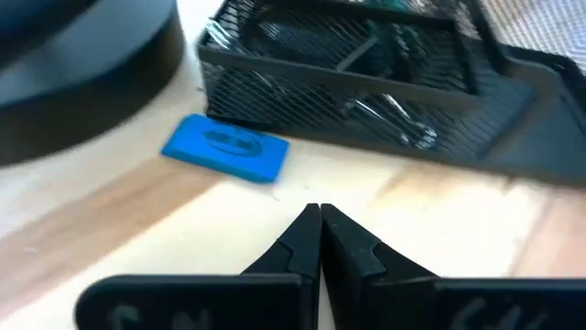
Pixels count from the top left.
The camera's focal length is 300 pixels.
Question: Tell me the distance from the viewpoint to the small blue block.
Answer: Approximately 4.8 inches.

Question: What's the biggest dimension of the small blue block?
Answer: My estimate is 1.8 inches.

